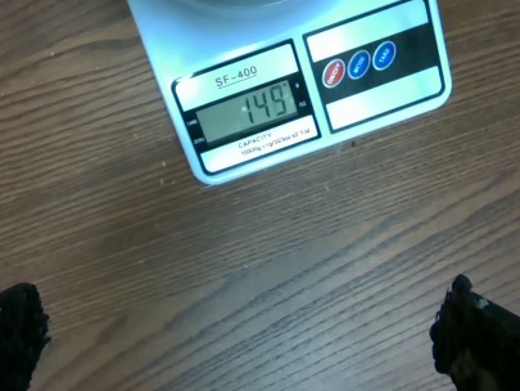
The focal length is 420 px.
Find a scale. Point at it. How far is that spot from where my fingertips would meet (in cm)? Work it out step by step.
Where the fingertips would meet: at (245, 308), depth ≈ 9.5 cm
Scale: at (303, 64), depth ≈ 22.2 cm
Forward = object depth − fingertip depth = 22.2 − 9.5 = 12.7 cm
Right of the fingertips ≈ 3.0 cm
Down from the fingertips ≈ -8.4 cm
Total distance = √(forward² + right² + down²) = √(12.7² + 3.0² + (-8.4)²) = 15.5 cm
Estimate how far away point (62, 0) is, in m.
0.231
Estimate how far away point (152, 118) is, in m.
0.243
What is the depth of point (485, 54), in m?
0.245
